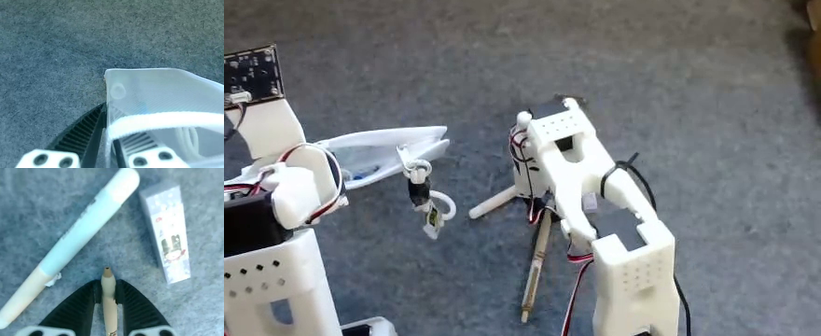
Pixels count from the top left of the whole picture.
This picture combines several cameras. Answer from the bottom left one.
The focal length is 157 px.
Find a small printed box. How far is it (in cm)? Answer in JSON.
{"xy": [168, 234], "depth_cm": 8.2}
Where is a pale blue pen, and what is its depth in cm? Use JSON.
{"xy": [80, 227], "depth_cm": 8.1}
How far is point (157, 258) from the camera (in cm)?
10.4
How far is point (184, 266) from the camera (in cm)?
9.6
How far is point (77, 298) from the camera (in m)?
0.097
